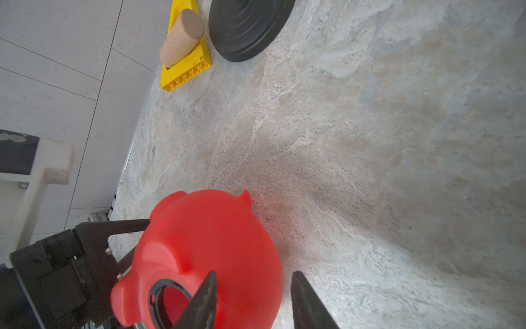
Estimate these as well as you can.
Q1. What distance lies between the wooden peg and the tips of the gripper? (in inches)
A1. About 10.4 inches

Q2. Check whether the yellow triangular toy sits less than 5 inches away from the jaw tips. Return a boolean.
A2. False

